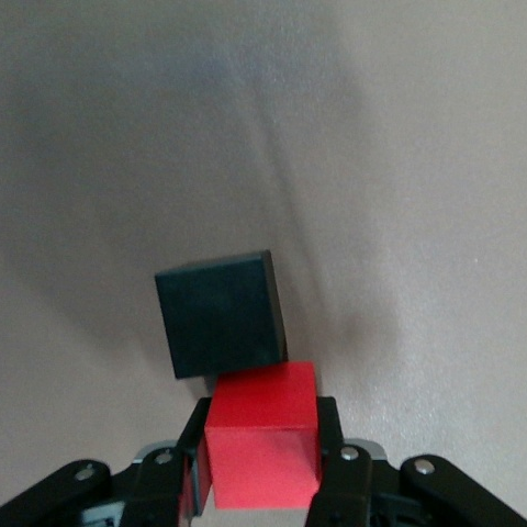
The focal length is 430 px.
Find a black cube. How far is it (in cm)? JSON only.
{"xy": [222, 311], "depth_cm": 12.1}
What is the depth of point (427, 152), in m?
0.16
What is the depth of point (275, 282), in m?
0.15
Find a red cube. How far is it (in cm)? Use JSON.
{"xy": [264, 444], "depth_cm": 12.7}
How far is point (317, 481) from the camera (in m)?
0.13
